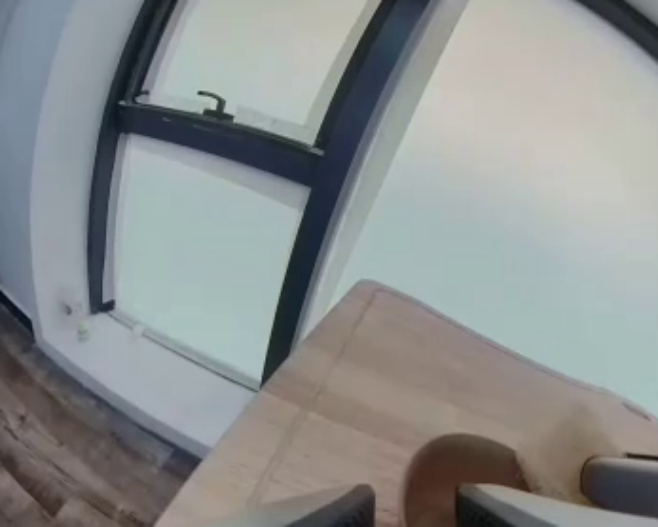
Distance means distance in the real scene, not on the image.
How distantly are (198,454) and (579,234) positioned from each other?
1.31 m

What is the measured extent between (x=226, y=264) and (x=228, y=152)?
0.34 metres

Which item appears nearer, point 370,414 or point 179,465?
point 370,414

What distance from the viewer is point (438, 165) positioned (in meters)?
0.74

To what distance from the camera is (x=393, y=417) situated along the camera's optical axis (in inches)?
7.69

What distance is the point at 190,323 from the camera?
1.06m

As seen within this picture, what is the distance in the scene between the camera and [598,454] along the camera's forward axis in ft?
0.25

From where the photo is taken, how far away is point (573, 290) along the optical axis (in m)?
0.65

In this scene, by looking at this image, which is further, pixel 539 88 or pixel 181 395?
pixel 181 395

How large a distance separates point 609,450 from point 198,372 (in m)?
1.16

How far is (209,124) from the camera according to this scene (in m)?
0.86

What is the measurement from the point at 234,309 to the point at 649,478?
103.6 centimetres

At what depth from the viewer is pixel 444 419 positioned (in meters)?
0.20

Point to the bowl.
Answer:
(446, 495)

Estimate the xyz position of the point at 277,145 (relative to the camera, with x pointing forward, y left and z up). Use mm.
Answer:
(800, 143, 318)

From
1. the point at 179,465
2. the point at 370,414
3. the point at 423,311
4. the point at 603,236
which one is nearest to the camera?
the point at 370,414

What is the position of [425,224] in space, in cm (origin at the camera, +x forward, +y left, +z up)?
(77.8, -26.1, 11.6)

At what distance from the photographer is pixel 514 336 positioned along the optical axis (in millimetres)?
734
